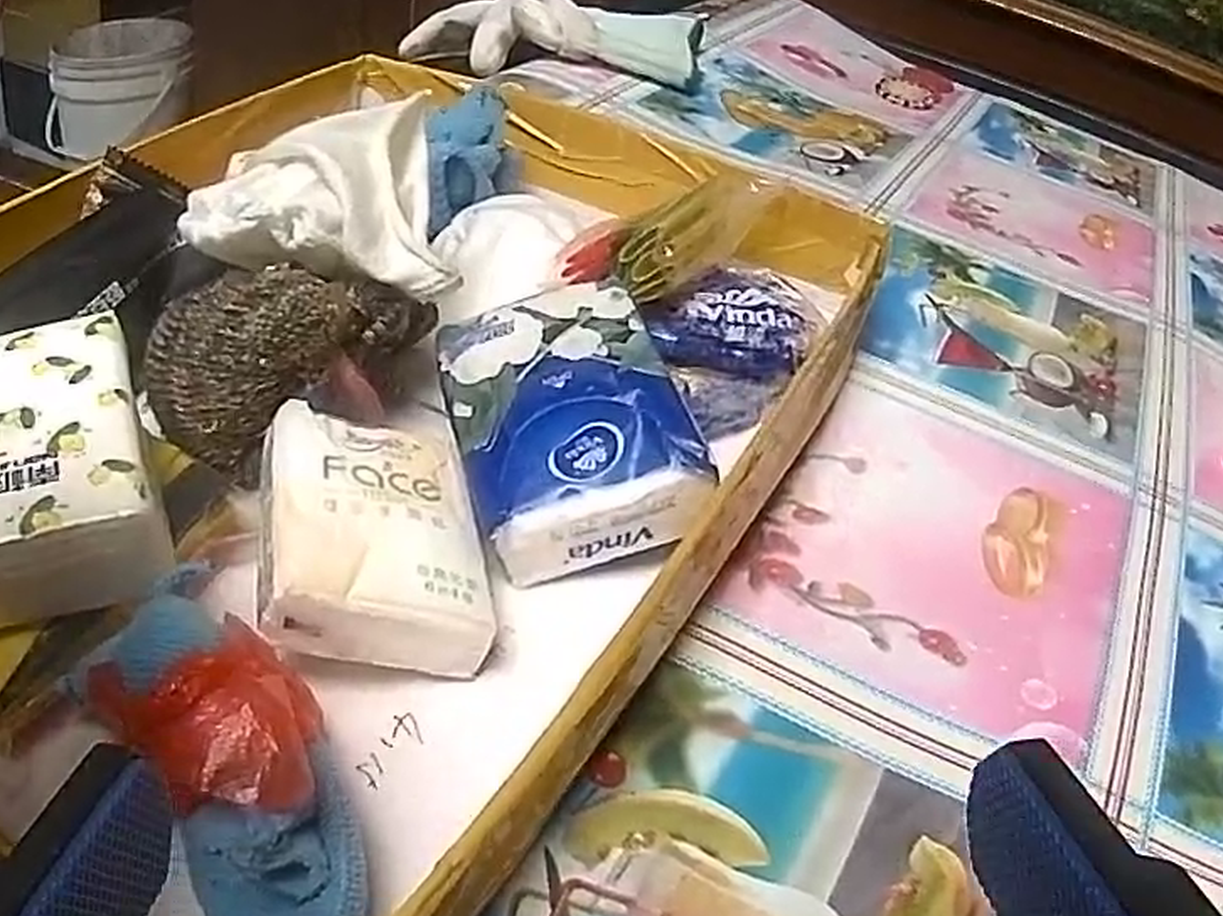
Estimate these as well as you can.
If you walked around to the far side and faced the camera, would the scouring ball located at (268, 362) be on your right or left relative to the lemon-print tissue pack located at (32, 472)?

left

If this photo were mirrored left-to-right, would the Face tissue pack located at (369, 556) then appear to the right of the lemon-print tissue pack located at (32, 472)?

no

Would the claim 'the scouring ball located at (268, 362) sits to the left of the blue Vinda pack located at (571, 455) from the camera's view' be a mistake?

no

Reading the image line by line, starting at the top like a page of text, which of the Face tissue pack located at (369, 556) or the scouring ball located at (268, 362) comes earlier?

the scouring ball

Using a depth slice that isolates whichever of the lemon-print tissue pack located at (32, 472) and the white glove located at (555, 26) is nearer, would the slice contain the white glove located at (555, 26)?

no

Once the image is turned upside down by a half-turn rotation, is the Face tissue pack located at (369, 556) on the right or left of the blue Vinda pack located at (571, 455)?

right

